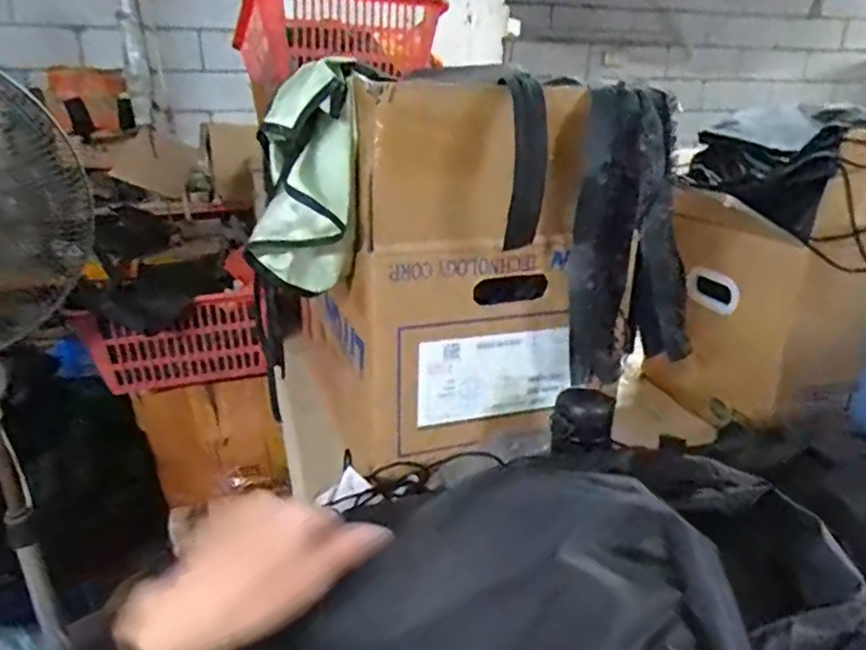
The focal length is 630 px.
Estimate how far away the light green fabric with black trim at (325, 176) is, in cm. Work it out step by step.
Edge pixels: (337, 56), (284, 286)
Actual span: about 23.5 cm
Span in the image = sqrt((337 - 284)^2 + (286 - 56)^2) = 236 px
Depth = focal length * actual span / span in the image = 630 * 23.5 / 236 = 62.7 cm
